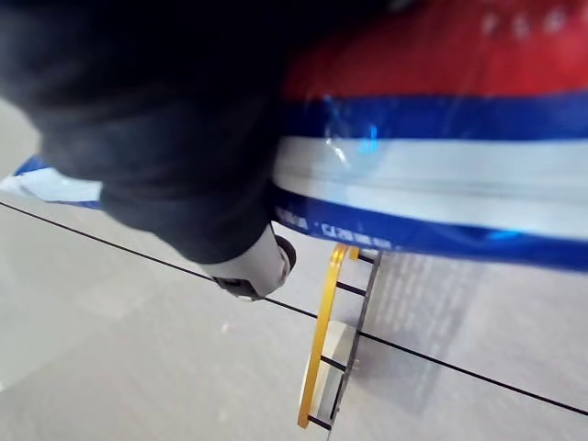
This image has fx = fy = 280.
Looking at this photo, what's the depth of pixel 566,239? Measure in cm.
5.0 cm
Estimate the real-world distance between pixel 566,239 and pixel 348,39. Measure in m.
0.054 m
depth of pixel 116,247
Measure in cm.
58.0 cm
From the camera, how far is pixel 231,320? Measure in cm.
51.4 cm
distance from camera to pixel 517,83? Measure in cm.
4.5 cm
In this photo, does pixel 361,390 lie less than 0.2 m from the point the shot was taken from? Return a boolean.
False
